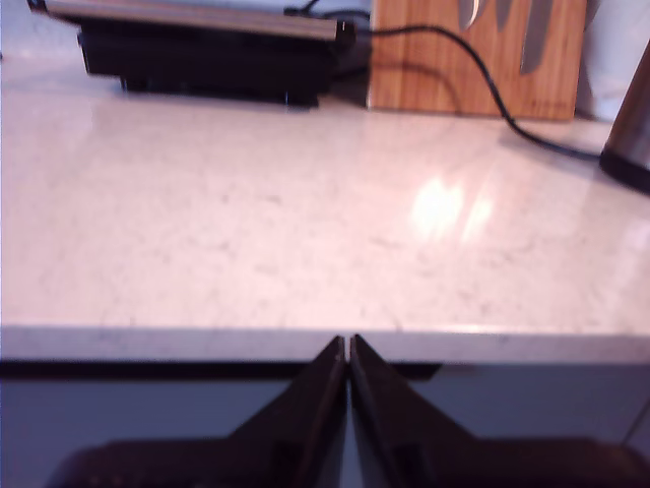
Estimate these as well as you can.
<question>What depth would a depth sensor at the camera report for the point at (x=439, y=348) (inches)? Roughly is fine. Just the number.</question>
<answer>8</answer>
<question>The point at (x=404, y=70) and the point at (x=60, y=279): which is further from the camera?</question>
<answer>point at (x=404, y=70)</answer>
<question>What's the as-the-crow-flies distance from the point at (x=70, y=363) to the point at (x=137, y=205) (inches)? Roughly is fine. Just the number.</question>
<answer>5</answer>
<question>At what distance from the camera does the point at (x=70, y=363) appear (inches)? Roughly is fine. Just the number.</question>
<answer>7</answer>
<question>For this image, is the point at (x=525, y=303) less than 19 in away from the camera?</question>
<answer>yes</answer>
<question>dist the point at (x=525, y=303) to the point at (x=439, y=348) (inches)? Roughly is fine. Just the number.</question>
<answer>2</answer>
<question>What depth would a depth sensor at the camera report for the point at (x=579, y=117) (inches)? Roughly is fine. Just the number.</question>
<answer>26</answer>
